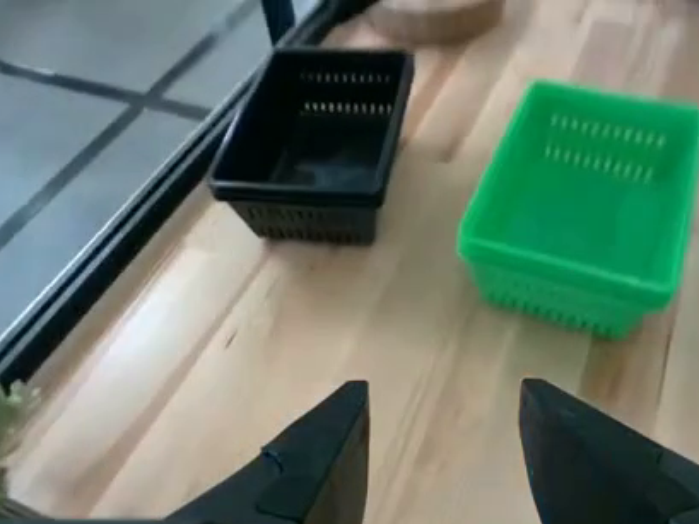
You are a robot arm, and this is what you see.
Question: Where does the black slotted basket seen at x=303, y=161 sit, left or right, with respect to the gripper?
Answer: Left.

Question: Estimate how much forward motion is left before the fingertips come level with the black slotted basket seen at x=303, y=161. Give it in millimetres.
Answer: 353 mm.

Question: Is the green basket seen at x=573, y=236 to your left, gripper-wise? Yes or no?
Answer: No.

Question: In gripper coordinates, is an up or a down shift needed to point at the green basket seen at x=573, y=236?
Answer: Down.

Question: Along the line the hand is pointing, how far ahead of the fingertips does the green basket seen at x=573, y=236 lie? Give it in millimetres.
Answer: 274 mm.

